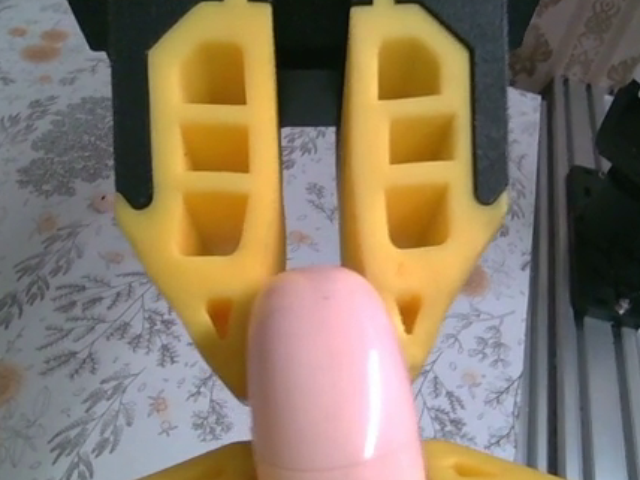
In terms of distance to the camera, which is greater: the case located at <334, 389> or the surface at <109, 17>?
The surface at <109, 17> is farther.
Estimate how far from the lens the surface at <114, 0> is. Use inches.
Roughly 3.7 in from the viewpoint.
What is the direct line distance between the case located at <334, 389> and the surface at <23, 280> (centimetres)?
My estimate is 40.1 cm.
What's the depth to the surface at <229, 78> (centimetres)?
Approximately 9.8 cm.
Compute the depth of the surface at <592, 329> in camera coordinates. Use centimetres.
I'd estimate 44.6 cm.
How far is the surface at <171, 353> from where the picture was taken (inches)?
About 15.0 in from the camera.
